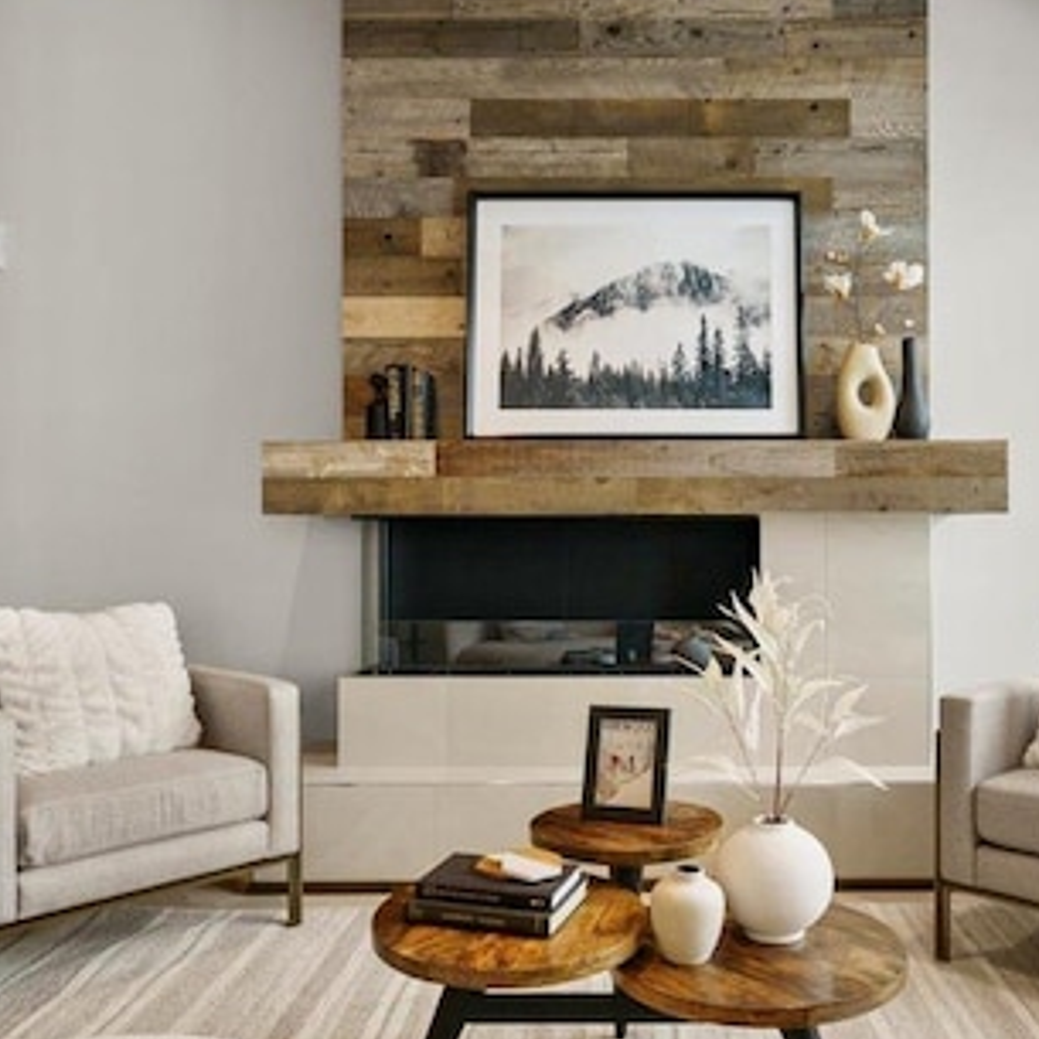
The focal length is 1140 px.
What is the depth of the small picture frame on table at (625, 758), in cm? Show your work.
Opposite edges: (625, 706), (625, 822)
True size: about 24.2 cm
Size in the image = 822 - 706 = 116 px
Distance = focal length * true size / size in the image = 1140 * 24.2 / 116 = 237.8 cm
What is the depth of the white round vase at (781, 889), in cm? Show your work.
Opposite edges: (773, 819), (773, 946)
True size: about 21.0 cm
Size in the image = 946 - 819 = 127 px
Distance = focal length * true size / size in the image = 1140 * 21.0 / 127 = 188.5 cm
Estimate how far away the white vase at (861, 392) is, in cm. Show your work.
Opposite edges: (865, 342), (865, 442)
True size: about 31.3 cm
Size in the image = 442 - 342 = 100 px
Distance = focal length * true size / size in the image = 1140 * 31.3 / 100 = 356.8 cm
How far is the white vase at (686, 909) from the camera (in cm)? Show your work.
Opposite edges: (686, 863), (686, 967)
True size: about 16.6 cm
Size in the image = 967 - 863 = 104 px
Distance = focal length * true size / size in the image = 1140 * 16.6 / 104 = 182.0 cm
